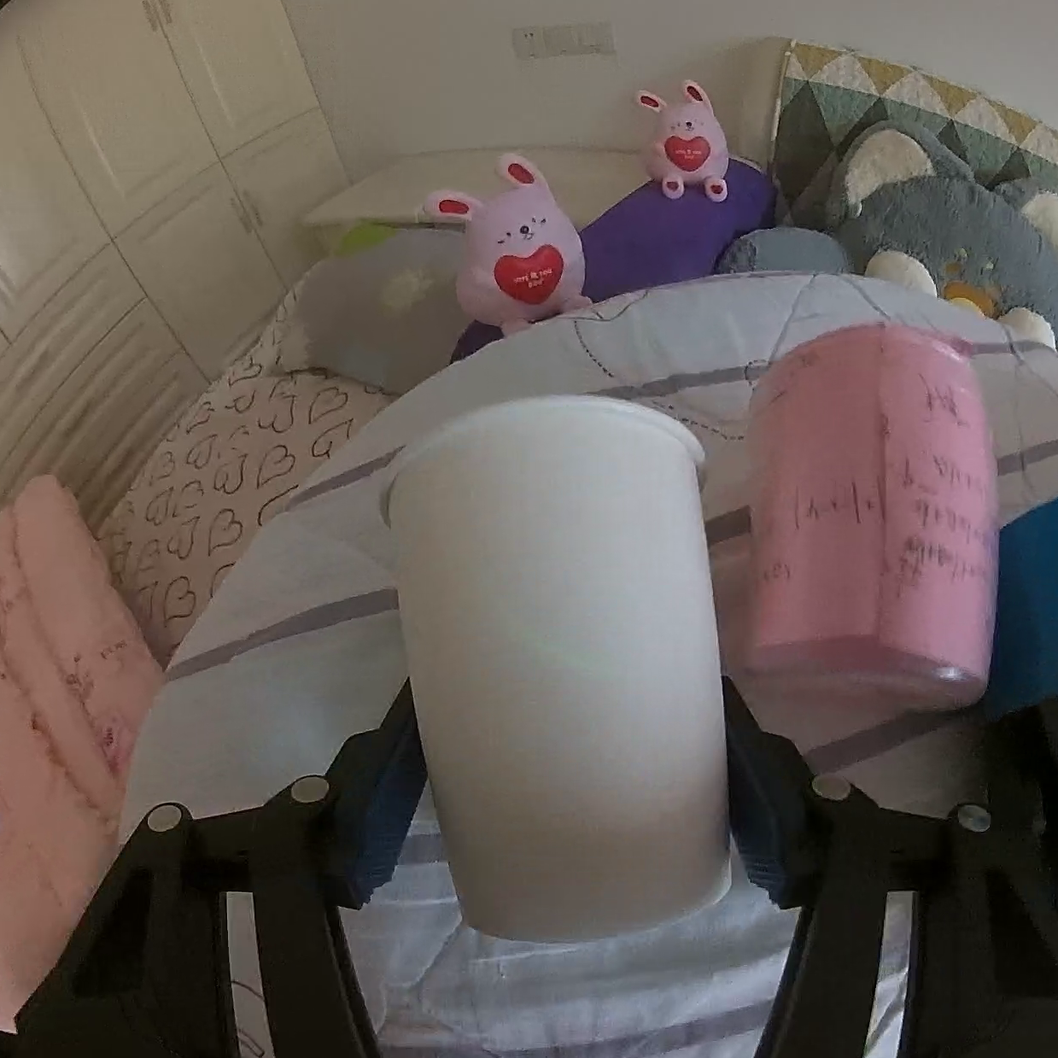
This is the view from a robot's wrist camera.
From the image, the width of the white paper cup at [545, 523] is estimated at 2.2 inches.
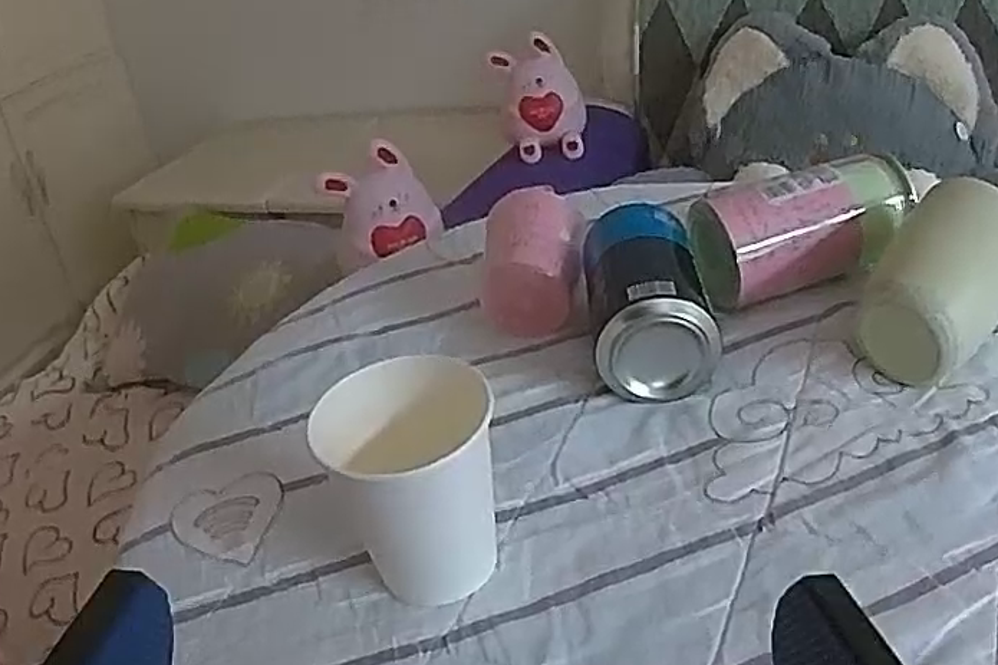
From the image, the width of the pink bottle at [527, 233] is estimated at 2.0 inches.
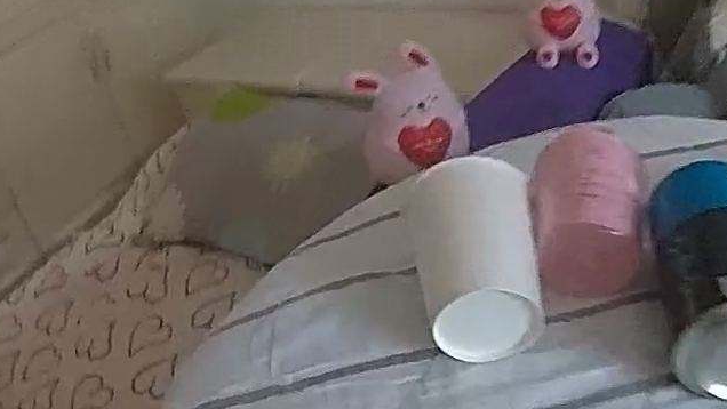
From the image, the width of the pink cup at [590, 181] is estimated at 2.2 inches.
